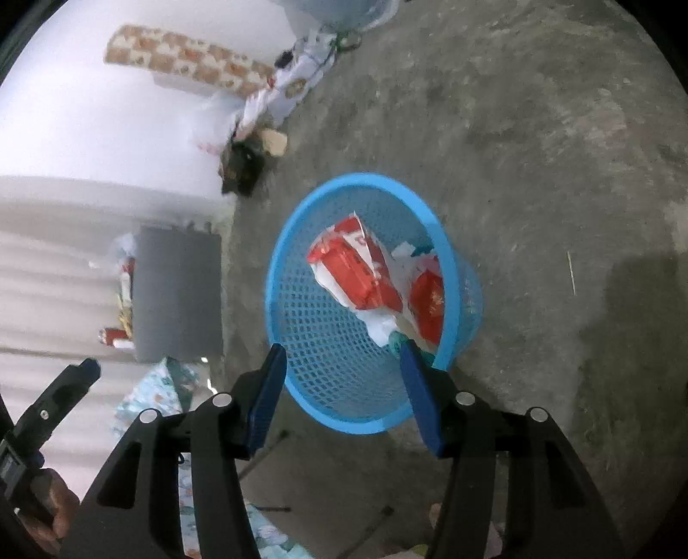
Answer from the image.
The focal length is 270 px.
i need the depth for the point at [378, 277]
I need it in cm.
22.3 cm

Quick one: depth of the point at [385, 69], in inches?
19.1 in

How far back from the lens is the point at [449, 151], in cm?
38.2 cm

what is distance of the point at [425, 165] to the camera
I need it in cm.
41.8 cm

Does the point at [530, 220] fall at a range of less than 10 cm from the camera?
No

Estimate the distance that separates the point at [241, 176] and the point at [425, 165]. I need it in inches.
26.4 in

